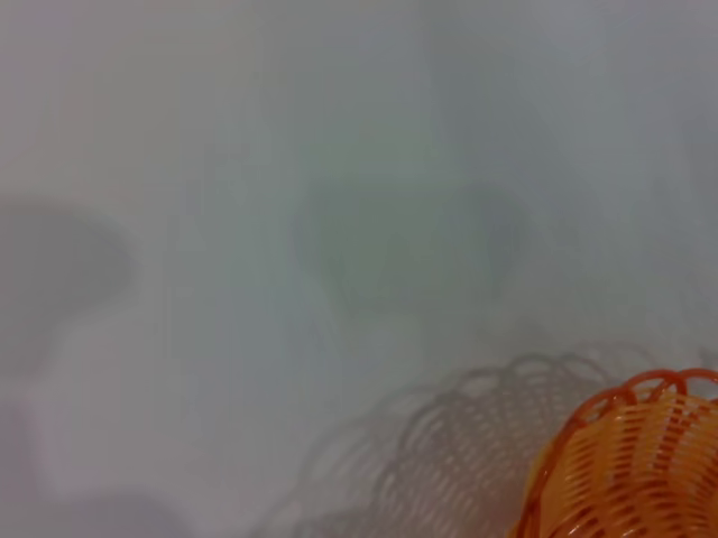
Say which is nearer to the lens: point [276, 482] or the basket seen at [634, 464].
I'd say point [276, 482].
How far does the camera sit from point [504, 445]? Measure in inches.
The camera is 10.2 inches from point [504, 445].
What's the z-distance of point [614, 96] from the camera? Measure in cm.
Close to 36.8 centimetres.
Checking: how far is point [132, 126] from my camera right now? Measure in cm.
21.6 centimetres or so.
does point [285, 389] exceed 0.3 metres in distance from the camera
No
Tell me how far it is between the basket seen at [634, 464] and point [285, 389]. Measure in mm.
Estimated: 134 millimetres.
